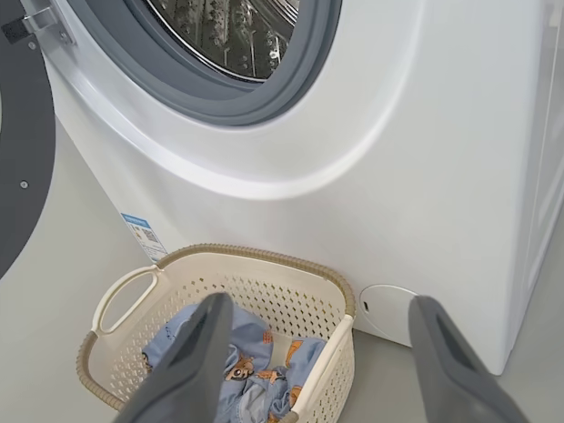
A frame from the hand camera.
The basket located at (234, 253) is at a depth of 21.6 in.
The spot at (53, 326) is at a depth of 28.1 in.
The spot at (408, 255) is at a depth of 15.6 in.
